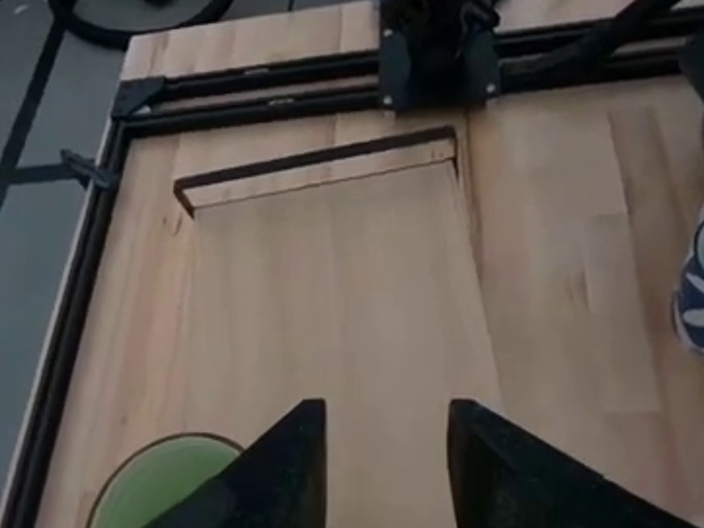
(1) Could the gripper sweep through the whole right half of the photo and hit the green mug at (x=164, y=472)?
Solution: no
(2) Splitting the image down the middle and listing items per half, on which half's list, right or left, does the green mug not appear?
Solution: right
